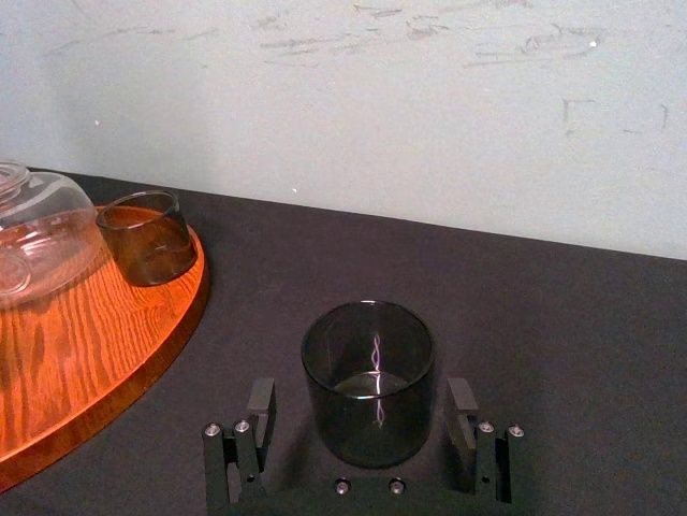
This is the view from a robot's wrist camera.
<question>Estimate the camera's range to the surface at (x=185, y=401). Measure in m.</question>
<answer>0.257 metres</answer>
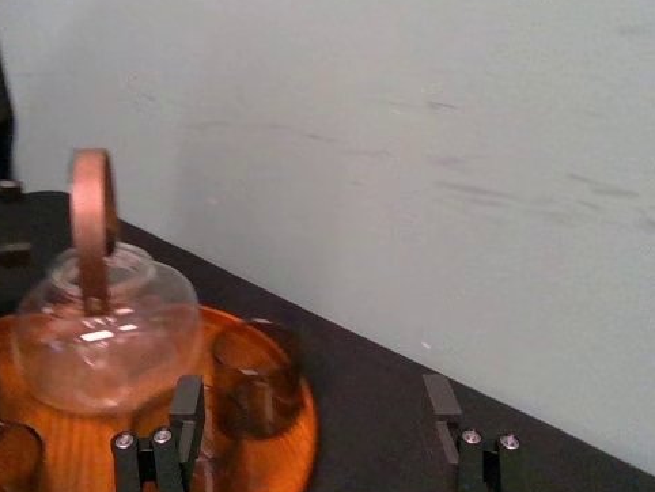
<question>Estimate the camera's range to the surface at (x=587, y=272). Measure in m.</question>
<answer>0.377 metres</answer>
